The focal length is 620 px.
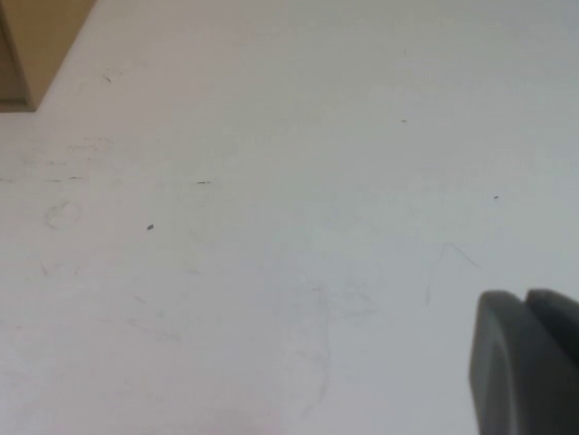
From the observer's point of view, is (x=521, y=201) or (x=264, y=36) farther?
(x=264, y=36)

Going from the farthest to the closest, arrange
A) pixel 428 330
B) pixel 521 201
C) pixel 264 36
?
pixel 264 36 → pixel 521 201 → pixel 428 330

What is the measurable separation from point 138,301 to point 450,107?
245 millimetres

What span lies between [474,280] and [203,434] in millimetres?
144

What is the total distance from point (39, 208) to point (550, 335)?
1.031 feet

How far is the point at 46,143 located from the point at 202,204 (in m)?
0.126

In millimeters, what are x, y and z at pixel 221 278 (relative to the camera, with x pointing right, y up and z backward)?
(-33, -30, -305)

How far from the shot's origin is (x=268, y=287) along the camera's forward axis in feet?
0.981

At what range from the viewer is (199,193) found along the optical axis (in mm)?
356

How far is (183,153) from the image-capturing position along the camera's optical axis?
387 millimetres

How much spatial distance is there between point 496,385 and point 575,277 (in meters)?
0.222

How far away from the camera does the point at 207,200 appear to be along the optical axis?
1.151ft

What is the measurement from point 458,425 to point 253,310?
100mm

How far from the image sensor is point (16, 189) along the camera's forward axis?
0.363 m

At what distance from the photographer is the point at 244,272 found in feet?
1.006

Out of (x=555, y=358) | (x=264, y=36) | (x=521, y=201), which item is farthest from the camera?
(x=264, y=36)

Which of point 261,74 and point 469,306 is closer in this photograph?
point 469,306

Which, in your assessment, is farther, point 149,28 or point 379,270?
point 149,28

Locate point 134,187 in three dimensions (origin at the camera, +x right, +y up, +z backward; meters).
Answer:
(-0.090, 0.017, -0.361)

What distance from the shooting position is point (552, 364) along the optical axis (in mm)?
78

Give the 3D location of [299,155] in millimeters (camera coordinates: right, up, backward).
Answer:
(6, 38, -381)

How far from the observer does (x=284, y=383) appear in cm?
25.9

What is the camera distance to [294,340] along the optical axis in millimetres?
275
